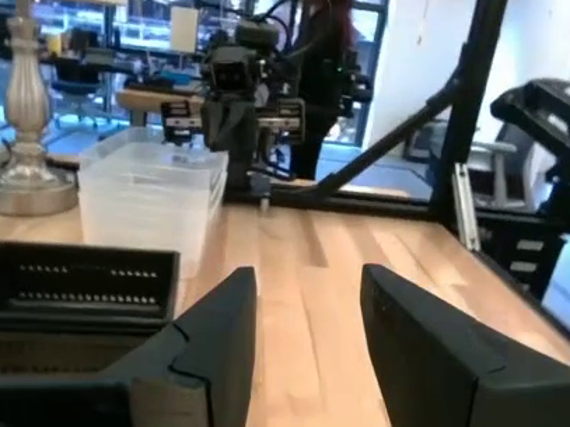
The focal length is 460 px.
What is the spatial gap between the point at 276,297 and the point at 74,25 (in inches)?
178.90

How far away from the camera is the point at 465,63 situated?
0.725 metres

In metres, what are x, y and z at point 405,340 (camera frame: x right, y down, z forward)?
(0.021, 0.022, 0.081)

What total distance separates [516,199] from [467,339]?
2.937m

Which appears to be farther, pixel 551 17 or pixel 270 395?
pixel 551 17

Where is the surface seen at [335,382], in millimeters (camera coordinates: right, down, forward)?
(40, 138, 371)

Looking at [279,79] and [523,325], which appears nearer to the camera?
[523,325]

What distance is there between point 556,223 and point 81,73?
169.28 inches

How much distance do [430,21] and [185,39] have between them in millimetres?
2767

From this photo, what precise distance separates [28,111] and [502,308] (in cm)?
65.2

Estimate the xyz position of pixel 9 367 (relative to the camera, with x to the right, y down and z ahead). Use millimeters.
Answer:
(-191, 107, 305)

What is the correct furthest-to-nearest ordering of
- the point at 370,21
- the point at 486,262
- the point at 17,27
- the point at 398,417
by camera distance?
the point at 370,21, the point at 486,262, the point at 17,27, the point at 398,417

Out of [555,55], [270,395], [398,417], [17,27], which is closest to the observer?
[398,417]

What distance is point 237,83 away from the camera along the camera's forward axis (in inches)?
22.27

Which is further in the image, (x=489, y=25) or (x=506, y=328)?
(x=489, y=25)

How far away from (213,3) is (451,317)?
429.2 cm

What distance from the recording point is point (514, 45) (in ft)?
14.022

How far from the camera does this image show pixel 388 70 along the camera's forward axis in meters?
4.915

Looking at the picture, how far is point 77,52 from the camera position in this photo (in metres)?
4.041

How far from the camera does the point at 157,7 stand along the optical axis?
402.4cm

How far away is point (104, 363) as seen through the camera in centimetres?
31.1

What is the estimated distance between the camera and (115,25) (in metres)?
4.113

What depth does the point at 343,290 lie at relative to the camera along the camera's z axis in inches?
20.60
